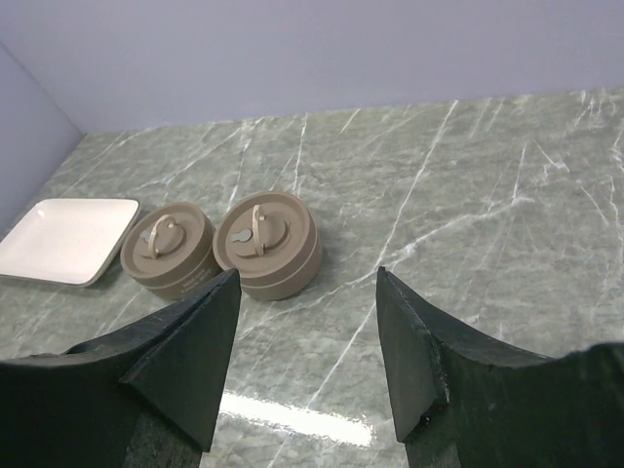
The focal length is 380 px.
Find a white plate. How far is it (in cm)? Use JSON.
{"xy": [65, 241], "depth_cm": 60.2}
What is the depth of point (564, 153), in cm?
45.7
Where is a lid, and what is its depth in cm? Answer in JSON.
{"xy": [170, 241], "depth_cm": 46.4}
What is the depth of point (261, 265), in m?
0.409
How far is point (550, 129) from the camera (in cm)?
48.6
